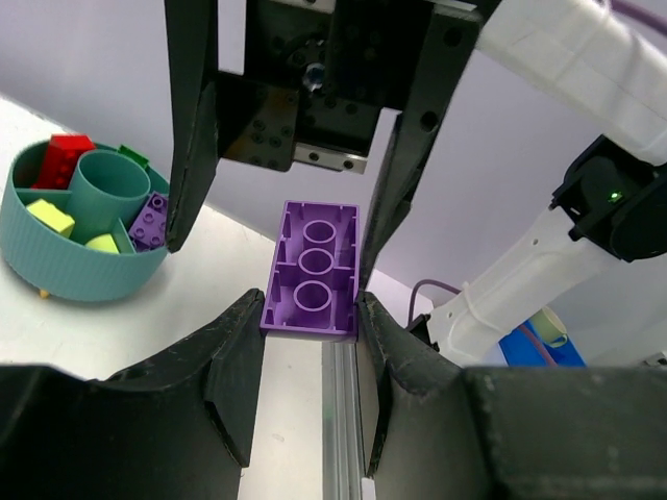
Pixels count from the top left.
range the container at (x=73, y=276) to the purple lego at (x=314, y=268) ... 286 mm.
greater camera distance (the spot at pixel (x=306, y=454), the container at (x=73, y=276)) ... The spot at pixel (x=306, y=454).
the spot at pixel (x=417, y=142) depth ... 176 mm.
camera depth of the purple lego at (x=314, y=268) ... 160 mm.
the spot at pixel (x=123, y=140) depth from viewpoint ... 599 mm.
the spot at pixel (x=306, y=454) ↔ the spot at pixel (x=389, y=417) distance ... 424 mm.
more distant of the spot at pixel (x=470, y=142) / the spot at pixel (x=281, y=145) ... The spot at pixel (x=470, y=142).
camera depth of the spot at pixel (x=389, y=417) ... 67 mm.
